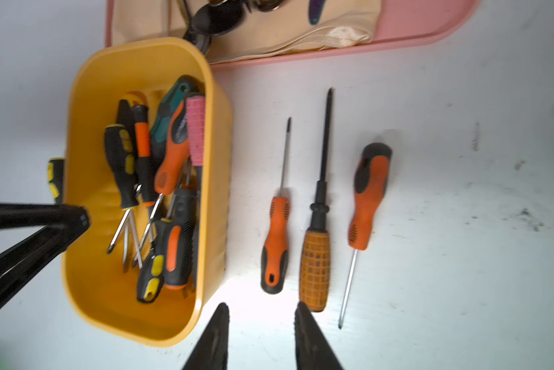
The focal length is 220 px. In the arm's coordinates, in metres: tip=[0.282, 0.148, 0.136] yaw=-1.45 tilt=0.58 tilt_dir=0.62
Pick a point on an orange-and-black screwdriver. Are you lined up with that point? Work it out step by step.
Orange-and-black screwdriver: at (372, 170)
Where the gripper would land: (298, 249)
Offset right in the picture ≈ 0.063 m
Offset up in the picture ≈ 0.067 m
Picture right, in the arm's axes = (cos(yaw), sin(yaw)) = (cos(-1.45), sin(-1.45)) = (0.121, -0.993)
Picture up, in the arm's axes = (-sin(yaw), cos(yaw)) = (0.993, 0.121)
Move = offset right × picture right + offset up × picture up = 0.063 × (0.121, -0.993) + 0.067 × (0.993, 0.121) = (0.074, -0.054) m
New position = tip + move = (0.282, 0.148) + (0.074, -0.054) = (0.356, 0.094) m
Distance to move = √(0.074² + (-0.054)²) = 0.092 m
Lined up (within 0.02 m)? 0.092 ≥ 0.02, so no
